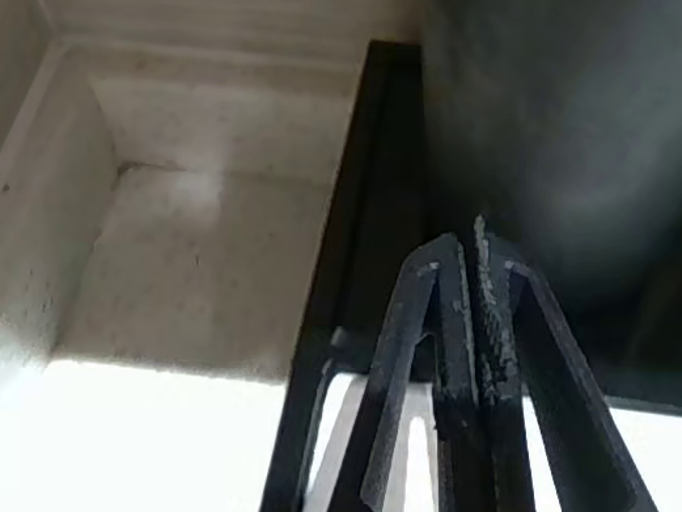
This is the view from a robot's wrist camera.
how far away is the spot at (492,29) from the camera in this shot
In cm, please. approximately 13.9 centimetres
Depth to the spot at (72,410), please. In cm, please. approximately 26.2 centimetres
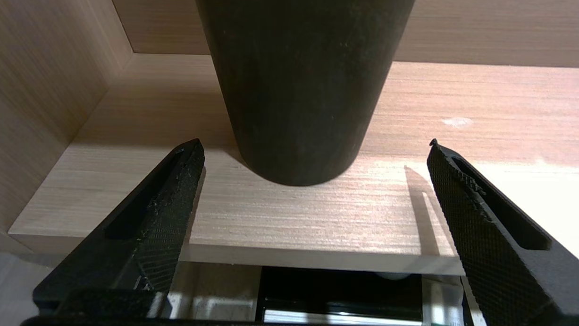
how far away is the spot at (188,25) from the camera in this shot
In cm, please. approximately 18.7 centimetres
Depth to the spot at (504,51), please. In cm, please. approximately 19.1 centimetres
